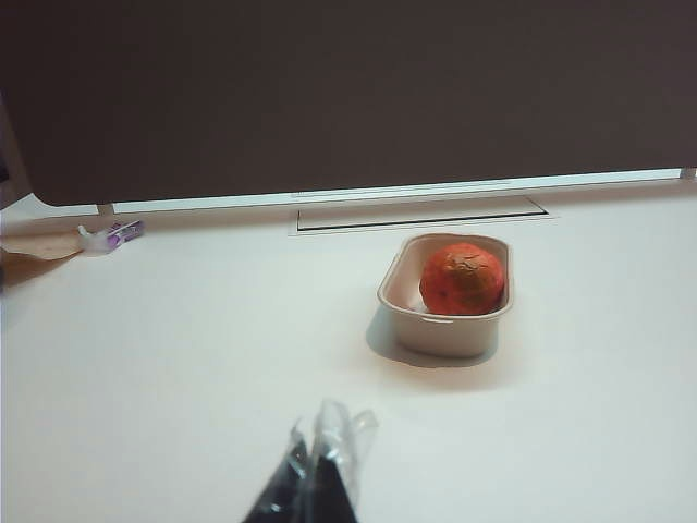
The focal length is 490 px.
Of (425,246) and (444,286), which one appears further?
(425,246)

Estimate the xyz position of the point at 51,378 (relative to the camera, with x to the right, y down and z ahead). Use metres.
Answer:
(-0.253, 0.096, 0.411)

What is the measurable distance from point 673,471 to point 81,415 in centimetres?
40.3

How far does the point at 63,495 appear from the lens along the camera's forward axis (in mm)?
302

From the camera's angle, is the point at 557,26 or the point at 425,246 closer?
the point at 425,246

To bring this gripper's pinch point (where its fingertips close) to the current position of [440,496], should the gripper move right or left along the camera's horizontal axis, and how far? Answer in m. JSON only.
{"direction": "right", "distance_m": 0.058}

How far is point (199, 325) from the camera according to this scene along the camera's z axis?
481mm

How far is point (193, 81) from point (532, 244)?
0.52m

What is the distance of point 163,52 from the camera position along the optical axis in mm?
692

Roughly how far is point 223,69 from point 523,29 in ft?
1.44

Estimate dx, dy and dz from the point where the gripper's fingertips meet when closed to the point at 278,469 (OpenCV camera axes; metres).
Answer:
(-0.041, 0.093, 0.220)

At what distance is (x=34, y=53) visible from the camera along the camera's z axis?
675mm

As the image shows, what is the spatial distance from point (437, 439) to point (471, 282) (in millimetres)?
141

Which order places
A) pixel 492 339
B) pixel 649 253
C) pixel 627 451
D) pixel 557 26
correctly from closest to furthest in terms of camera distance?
pixel 627 451 → pixel 492 339 → pixel 649 253 → pixel 557 26

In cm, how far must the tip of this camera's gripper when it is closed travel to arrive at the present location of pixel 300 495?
0.9

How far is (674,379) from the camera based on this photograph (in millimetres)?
379

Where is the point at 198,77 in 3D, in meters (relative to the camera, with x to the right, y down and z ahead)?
(-0.228, -0.265, 0.712)

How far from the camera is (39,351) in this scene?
1.473 ft

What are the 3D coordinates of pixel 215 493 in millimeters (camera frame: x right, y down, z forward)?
(-86, 139, 301)

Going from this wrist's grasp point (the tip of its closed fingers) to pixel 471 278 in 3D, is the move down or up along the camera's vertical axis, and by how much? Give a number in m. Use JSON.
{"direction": "up", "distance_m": 0.025}

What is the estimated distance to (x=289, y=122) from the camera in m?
0.76

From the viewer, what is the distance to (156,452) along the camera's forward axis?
332 mm

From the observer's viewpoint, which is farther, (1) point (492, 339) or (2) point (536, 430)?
(1) point (492, 339)

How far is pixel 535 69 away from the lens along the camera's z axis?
0.76 m

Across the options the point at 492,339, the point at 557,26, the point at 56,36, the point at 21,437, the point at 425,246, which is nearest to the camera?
the point at 21,437

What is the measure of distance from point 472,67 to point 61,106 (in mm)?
600

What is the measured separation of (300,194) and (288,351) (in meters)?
0.44
